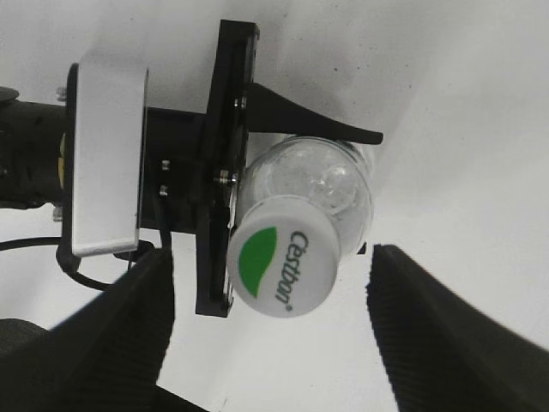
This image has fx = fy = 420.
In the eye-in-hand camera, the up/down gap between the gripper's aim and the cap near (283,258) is 0.01 m up.
